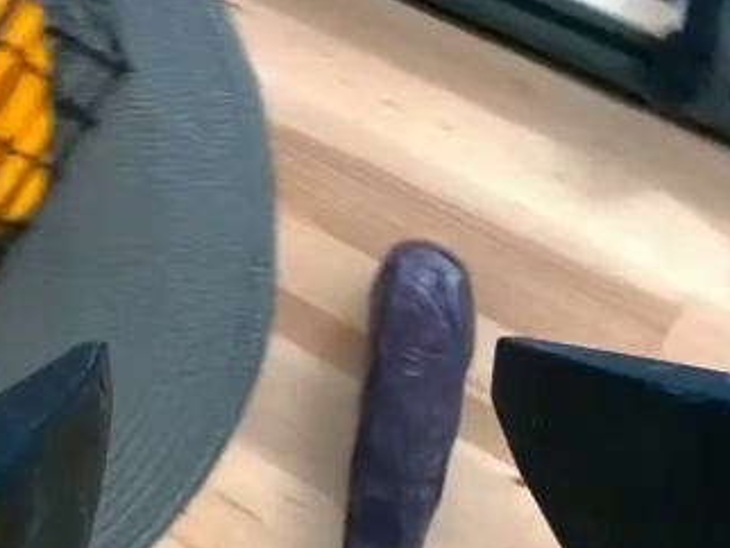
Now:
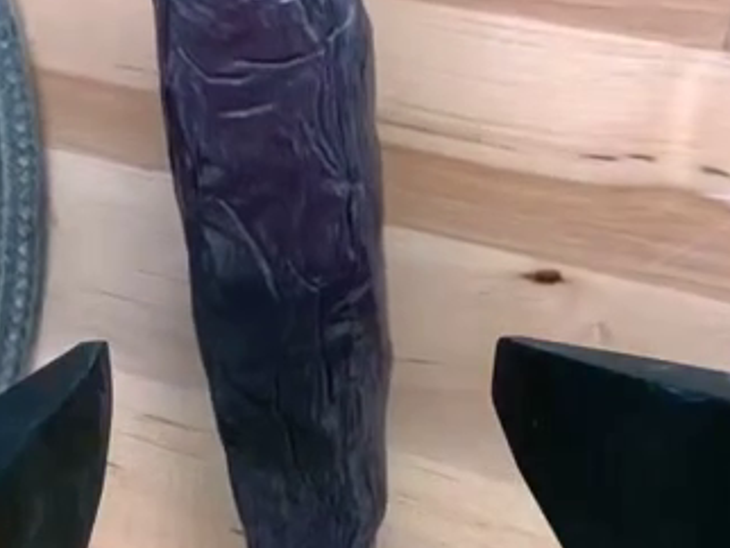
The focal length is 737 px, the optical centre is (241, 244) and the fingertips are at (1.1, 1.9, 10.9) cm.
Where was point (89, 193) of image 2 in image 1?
[290, 365]
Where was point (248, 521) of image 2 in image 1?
out of view
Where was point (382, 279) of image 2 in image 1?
[454, 467]
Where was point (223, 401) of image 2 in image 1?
[354, 499]
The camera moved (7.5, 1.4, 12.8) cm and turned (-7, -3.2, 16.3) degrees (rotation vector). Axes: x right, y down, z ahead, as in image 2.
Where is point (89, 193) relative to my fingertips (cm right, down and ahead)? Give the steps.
Same point in image 1: (290, 365)
Lens distortion: small
With the camera's turn undone = (290, 365) rotated by (7, 3.2, -16.3) degrees = (349, 251)
Shift in x = 349 - 89 = 260 px
Pixels from centre = 349 - 241 = 108 px
Depth = (focal length · move right - pixels from centre · move ahead) / shift = (737 · 7.5 - 108 · 12.8) / 260 = (5527.5 - 1382.4) / 260 = 4145.1 / 260 = 15.9 cm
Right of the camera = (x - centre x) · depth / focal length = (89 - 241) · 15.9 / 737 = -3.3 cm
Down from the camera = (y - centre y) · depth / focal length = (193 - 244) · 15.9 / 737 = -1.1 cm
Offset = (right, down, depth) - fingertips = (-3.3, -1.1, 15.9) - (1.1, 1.9, 10.9) = (-4.4, -3.0, 5.0) cm
Is that point where the fingertips would close? no
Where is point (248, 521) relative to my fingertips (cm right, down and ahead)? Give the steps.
Same point in image 1: out of view, so can't triangulate
Depth by eye ≈ 13.2 cm
Right of the camera = (x - centre x) · depth / focal length = (248 - 241) · 13.2 / 737 = 0.1 cm
Down from the camera = (y - centre y) · depth / focal length = (521 - 244) · 13.2 / 737 = 5.0 cm
Offset = (right, down, depth) - fingertips = (0.1, 5.0, 13.2) - (1.1, 1.9, 10.9) = (-1.0, 3.1, 2.3) cm
Is that point where the fingertips would close? no
